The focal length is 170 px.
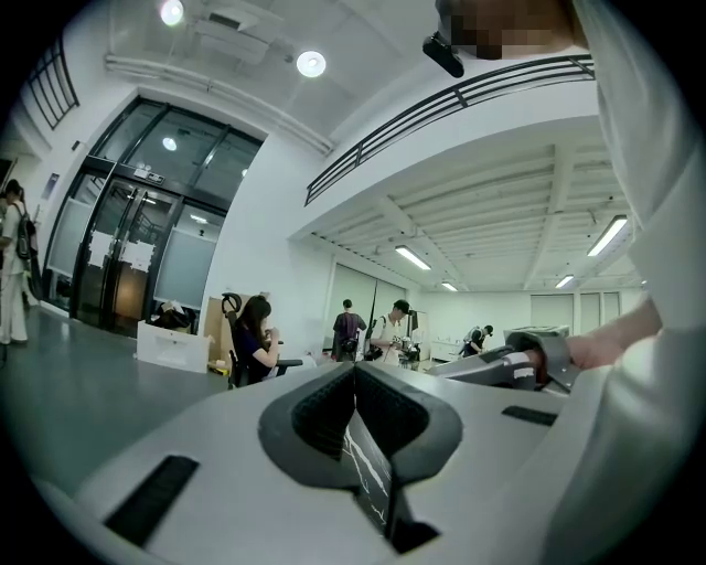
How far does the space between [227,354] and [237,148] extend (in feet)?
13.538

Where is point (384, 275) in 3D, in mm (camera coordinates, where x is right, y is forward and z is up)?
(955, 5093, 227)

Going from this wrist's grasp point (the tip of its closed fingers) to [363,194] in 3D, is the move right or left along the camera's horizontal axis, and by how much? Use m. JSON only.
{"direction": "right", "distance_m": 0.099}

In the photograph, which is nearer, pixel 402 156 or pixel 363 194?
pixel 402 156

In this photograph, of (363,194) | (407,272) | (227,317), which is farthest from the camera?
(407,272)

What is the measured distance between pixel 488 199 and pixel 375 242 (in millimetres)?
2170

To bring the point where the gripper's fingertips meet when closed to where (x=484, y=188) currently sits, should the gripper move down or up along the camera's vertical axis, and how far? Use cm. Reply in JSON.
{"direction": "up", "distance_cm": 112.4}

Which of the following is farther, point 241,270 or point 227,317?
point 241,270

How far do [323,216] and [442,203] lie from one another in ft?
5.277

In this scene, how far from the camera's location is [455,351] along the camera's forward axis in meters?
5.142

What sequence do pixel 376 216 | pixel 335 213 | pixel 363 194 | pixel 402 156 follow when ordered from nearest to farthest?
pixel 402 156
pixel 363 194
pixel 335 213
pixel 376 216

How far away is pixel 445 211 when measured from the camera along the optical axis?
2.017 m

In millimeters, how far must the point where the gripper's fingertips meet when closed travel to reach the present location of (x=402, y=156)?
1755

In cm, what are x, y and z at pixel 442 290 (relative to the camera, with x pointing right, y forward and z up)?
(339.7, 589.6, -31.0)

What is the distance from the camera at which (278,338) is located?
125.7cm

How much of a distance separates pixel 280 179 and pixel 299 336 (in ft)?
10.664

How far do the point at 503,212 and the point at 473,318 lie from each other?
179.48 inches

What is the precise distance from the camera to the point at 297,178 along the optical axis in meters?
3.210

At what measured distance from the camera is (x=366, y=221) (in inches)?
104.20

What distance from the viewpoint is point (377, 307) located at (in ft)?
16.318

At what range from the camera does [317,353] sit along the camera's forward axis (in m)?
3.416

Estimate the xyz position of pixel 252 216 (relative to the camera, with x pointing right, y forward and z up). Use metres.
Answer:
(-1.830, 2.624, 1.190)

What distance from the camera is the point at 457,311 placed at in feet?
17.841

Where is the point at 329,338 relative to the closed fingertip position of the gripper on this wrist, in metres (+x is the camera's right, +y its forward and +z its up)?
(-0.573, 3.632, -1.242)

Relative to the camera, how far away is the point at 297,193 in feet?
10.576

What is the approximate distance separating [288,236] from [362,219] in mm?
1459

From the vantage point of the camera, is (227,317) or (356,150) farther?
(356,150)
